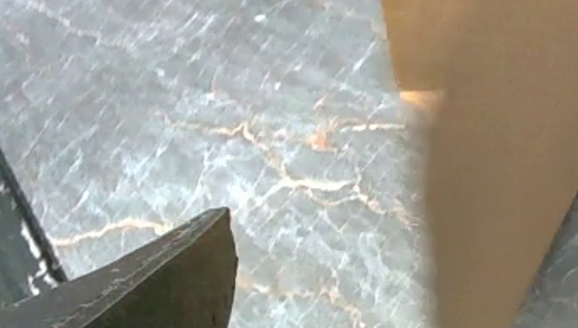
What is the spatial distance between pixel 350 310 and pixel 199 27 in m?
0.22

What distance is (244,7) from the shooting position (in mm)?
452

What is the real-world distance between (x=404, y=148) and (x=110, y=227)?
0.506 ft

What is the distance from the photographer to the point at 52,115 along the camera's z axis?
0.46 meters

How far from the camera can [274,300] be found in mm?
332

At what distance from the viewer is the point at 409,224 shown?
326mm

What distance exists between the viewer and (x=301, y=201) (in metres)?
0.36

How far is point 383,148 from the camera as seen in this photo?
0.35m

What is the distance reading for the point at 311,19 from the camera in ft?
1.40

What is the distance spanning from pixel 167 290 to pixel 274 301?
21.8 cm

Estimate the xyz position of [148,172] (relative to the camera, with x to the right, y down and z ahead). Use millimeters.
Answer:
(-70, 4, 405)

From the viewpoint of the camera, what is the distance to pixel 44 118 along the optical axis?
0.46 m

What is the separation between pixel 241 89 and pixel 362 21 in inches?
3.04

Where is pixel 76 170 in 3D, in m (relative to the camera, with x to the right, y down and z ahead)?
(-0.111, 0.003, 0.427)

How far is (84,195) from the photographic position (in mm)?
413

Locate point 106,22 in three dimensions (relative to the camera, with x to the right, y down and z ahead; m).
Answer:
(-0.111, -0.090, 0.492)
